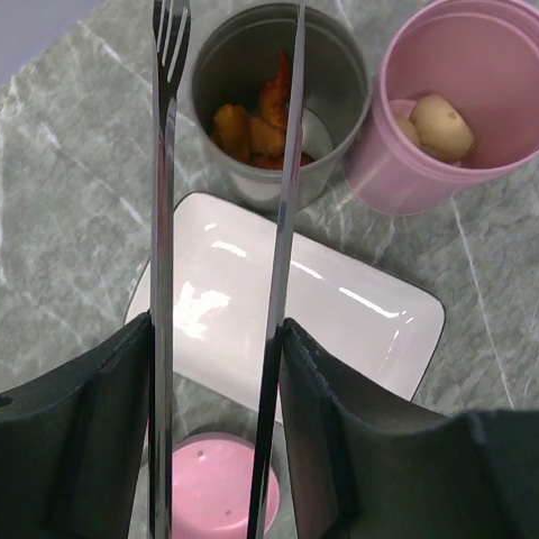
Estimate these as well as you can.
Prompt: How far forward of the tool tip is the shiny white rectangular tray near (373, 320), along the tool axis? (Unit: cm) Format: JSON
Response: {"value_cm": 13.3}

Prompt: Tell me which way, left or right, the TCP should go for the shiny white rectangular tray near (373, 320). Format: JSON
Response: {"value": "right"}

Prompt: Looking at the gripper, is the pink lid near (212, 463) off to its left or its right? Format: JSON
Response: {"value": "left"}

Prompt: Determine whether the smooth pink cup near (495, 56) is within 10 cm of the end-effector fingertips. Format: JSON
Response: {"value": false}

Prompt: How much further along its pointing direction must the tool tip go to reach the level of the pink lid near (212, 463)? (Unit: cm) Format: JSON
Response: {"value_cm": 3.7}

